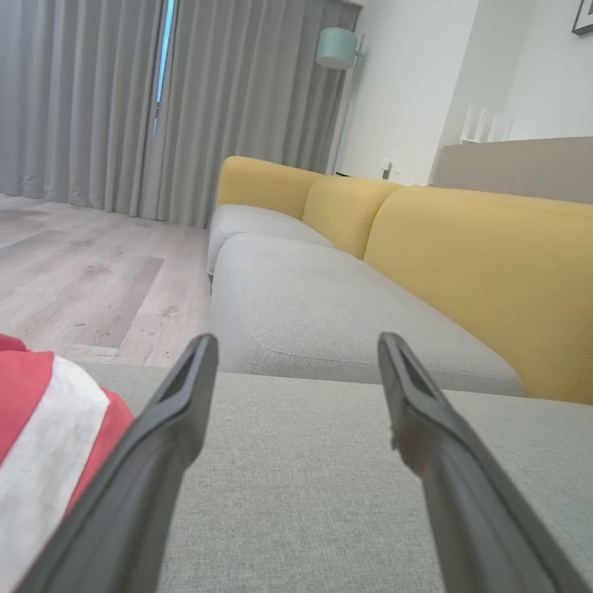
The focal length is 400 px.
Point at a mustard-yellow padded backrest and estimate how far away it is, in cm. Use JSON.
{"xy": [588, 287], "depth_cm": 72.4}
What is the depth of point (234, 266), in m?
1.108
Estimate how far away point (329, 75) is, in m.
3.345
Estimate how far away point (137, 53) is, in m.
3.023
